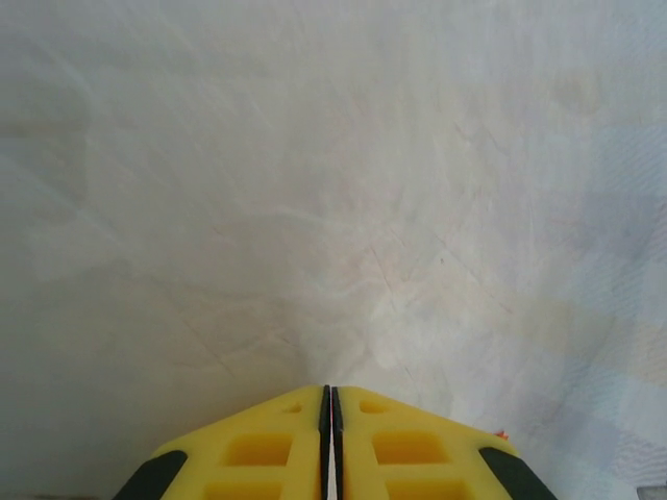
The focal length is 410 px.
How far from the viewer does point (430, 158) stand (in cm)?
10.7

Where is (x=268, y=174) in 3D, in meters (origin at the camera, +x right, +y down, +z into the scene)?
(-0.011, -0.015, 0.077)

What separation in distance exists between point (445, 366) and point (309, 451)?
80 millimetres

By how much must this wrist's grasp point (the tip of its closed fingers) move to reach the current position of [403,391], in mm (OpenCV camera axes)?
(21, 5, 26)

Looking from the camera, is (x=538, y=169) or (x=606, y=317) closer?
(x=538, y=169)

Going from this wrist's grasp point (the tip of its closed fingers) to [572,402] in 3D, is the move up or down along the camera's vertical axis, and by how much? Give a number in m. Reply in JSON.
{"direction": "down", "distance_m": 0.047}

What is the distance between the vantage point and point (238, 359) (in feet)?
0.264

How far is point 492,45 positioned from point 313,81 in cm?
6.6

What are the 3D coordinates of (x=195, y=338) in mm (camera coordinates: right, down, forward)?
(-24, 16, 74)

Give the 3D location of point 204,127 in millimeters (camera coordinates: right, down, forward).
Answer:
(-20, -21, 68)

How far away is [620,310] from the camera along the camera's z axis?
0.817 ft

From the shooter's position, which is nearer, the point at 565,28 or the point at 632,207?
the point at 565,28

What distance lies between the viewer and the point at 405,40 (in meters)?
0.094

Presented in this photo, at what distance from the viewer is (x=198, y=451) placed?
62 millimetres

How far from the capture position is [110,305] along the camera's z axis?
64mm

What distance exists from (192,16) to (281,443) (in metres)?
0.071

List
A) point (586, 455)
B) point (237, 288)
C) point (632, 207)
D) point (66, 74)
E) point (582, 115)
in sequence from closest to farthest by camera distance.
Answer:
1. point (66, 74)
2. point (237, 288)
3. point (582, 115)
4. point (632, 207)
5. point (586, 455)

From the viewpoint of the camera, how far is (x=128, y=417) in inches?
2.71

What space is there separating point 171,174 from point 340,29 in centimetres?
4.5

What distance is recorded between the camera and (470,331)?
137 millimetres

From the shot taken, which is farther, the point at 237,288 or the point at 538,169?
the point at 538,169

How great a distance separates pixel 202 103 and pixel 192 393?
5.1 cm

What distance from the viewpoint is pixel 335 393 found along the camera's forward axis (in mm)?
86

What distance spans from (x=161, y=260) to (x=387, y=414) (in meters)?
0.048

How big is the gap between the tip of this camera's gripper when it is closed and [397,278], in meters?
0.036

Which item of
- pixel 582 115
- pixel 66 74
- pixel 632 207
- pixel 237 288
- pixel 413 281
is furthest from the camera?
pixel 632 207

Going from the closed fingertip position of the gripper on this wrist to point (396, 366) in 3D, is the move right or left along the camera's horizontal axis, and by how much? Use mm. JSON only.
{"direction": "right", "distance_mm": 18}
